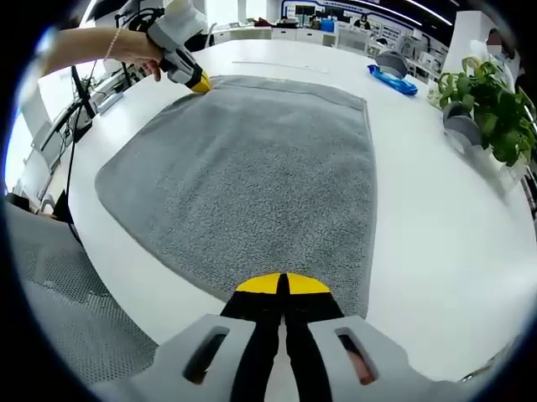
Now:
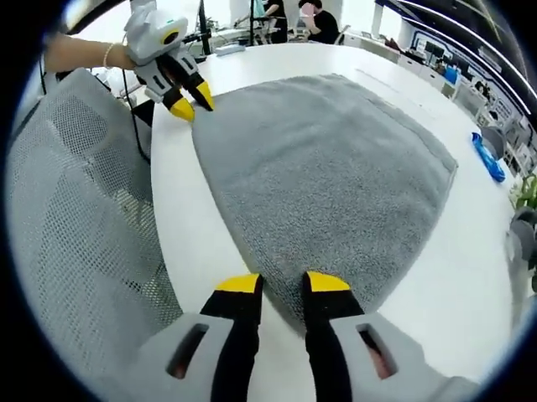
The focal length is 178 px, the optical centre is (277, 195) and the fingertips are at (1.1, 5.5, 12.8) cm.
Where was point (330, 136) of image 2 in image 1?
[235, 141]
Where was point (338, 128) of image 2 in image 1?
[239, 128]
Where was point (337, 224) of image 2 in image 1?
[287, 221]
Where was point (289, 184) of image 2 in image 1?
[222, 211]
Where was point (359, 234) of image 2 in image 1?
[312, 217]
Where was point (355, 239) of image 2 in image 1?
[312, 224]
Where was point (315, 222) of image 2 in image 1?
[267, 231]
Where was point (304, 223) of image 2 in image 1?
[256, 238]
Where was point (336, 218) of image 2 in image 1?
[283, 216]
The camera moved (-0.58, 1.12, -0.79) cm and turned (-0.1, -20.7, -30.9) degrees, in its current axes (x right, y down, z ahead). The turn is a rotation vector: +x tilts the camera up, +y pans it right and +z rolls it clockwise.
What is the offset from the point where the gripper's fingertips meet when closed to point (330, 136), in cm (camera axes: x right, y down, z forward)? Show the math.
Same point in image 1: (235, 141)
Lens distortion: small
Without the rotation = (235, 141) rotated by (0.1, 20.7, 30.9) degrees = (331, 143)
Parallax in y = 143 - 136 = 7 px, too small to triangulate
Depth ~ 20.3 cm
Right of the camera ~ 6.4 cm
Down from the camera ~ -7.2 cm
Offset = (right, down, depth) - fingertips = (6.4, -7.2, 20.3) - (1.1, 5.5, 12.8) = (5.3, -12.7, 7.5) cm
Is that point where the fingertips would close? no
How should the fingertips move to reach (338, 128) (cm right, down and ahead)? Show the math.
Same point in image 1: (239, 128)
Lens distortion: small
Without the rotation = (239, 128) rotated by (0.1, 20.7, 30.9) degrees = (342, 133)
Parallax in y = 133 - 128 = 5 px, too small to triangulate
Depth ~ 21.4 cm
Right of the camera ~ 8.0 cm
Down from the camera ~ -8.9 cm
Offset = (right, down, depth) - fingertips = (8.0, -8.9, 21.4) - (1.1, 5.5, 12.8) = (6.9, -14.4, 8.6) cm
Is that point where the fingertips would close? no
